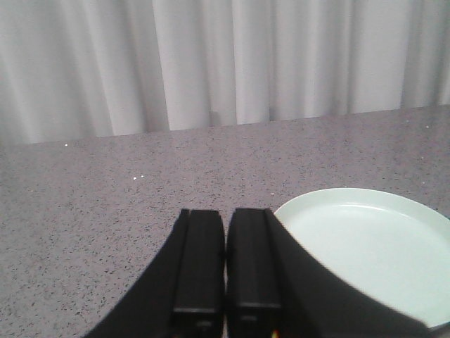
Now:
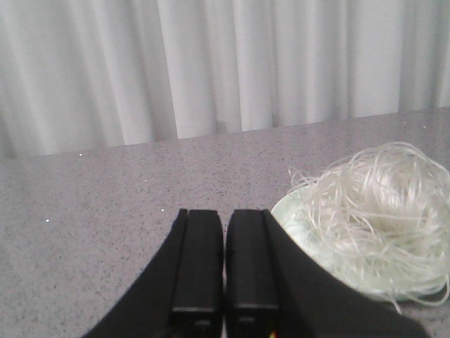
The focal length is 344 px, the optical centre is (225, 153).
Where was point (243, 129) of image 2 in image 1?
[238, 121]
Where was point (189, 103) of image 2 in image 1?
[182, 93]
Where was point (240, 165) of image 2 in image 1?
[234, 164]
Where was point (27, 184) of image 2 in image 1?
[9, 177]
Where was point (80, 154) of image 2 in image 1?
[66, 144]
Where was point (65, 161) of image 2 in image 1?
[49, 152]
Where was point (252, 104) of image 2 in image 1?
[249, 96]
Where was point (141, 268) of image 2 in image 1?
[127, 282]
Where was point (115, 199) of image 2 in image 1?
[101, 199]
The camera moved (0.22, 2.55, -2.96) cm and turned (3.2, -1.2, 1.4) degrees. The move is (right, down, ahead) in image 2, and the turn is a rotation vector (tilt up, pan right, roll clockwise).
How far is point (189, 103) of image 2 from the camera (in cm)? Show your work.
In image 1: (182, 93)
Lens distortion: small
Without the rotation = (182, 93) rotated by (-3.2, 1.2, -1.4) degrees = (188, 114)
Parallax in y = 114 − 103 = 11 px
Pixels from centre = 114 − 153 = -39 px
Depth = (focal length × move down − pixels from centre × move ahead) / parallax = (344 × 2.55 − (-39) × (-2.96)) / 11 = (877.2 − 115.44) / 11 = 761.76 / 11 = 69.3 cm
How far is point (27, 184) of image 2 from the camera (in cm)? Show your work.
In image 1: (9, 177)
Lens distortion: small
Without the rotation = (9, 177) rotated by (-3.2, 1.2, -1.4) degrees = (19, 201)
Parallax in y = 201 − 184 = 17 px
Pixels from centre = 201 − 153 = 48 px
Depth = (focal length × move down − pixels from centre × move ahead) / parallax = (344 × 2.55 − 48 × (-2.96)) / 17 = (877.2 − (-142.08)) / 17 = 1019.28 / 17 = 60.0 cm
